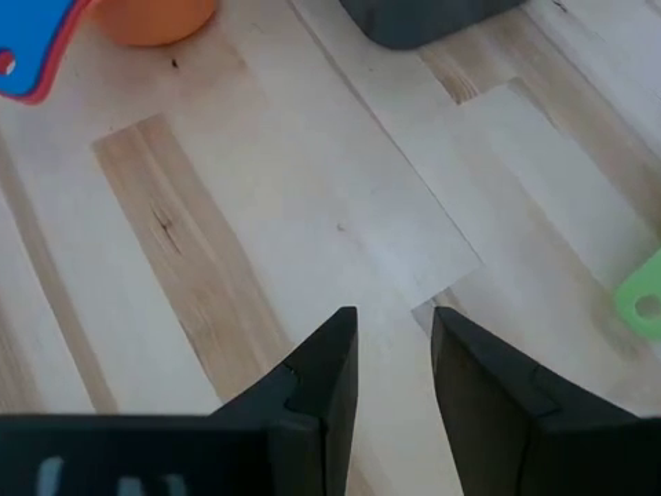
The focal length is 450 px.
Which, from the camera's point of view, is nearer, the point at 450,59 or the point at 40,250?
the point at 40,250

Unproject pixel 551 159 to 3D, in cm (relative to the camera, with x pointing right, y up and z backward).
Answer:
(11.8, 4.7, -23.2)

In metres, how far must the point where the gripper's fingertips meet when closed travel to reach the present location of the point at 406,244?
0.109

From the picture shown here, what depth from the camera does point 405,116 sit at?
0.776 feet

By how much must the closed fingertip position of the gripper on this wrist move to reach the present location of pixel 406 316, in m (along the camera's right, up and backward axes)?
(0.018, -0.011, -0.093)

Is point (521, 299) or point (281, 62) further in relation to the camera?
point (281, 62)

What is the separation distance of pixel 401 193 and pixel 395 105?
5.2 centimetres

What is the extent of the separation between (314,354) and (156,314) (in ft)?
0.458

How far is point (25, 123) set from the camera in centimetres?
22.2

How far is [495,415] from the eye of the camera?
66 millimetres

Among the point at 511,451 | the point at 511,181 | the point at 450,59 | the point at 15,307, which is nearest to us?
the point at 511,451

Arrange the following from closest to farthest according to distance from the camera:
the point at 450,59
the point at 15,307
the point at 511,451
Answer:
the point at 511,451
the point at 15,307
the point at 450,59

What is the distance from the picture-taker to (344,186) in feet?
0.726

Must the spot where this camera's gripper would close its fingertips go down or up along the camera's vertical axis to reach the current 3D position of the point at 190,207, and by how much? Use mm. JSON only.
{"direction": "up", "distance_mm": 39}

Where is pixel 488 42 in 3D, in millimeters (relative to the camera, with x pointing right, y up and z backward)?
(92, 120, -256)

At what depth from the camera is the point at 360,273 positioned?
207 millimetres

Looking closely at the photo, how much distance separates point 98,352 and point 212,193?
3.33 inches

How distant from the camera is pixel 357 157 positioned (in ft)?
0.745

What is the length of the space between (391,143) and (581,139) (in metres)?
0.106

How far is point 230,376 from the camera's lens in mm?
190

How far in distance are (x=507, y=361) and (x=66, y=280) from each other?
0.192m

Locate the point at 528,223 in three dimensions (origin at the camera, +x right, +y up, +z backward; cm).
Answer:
(10.0, 1.2, -21.9)

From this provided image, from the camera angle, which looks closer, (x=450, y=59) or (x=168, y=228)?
(x=168, y=228)

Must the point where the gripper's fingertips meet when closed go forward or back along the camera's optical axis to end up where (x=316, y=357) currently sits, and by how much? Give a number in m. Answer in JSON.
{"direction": "back", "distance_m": 0.032}

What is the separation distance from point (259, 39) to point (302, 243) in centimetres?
12.1

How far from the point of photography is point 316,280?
0.205 meters

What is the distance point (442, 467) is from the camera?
0.593 ft
